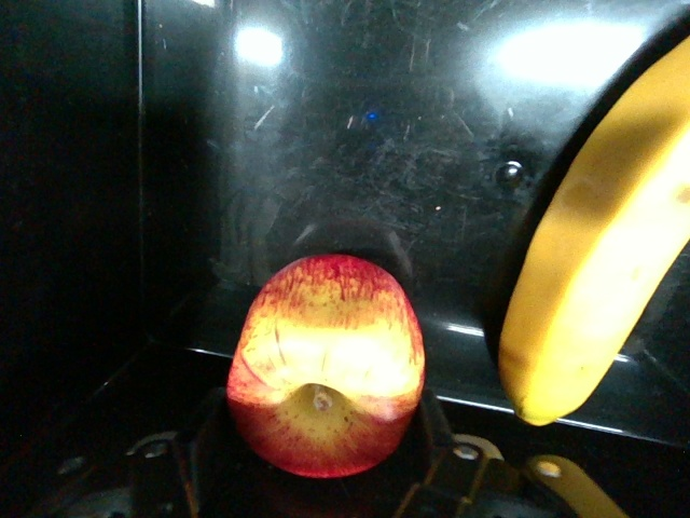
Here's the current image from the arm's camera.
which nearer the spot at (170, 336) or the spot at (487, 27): The spot at (487, 27).
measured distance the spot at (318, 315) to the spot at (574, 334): 9 centimeters.
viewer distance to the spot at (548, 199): 16 centimeters.
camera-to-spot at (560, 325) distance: 14 centimeters.
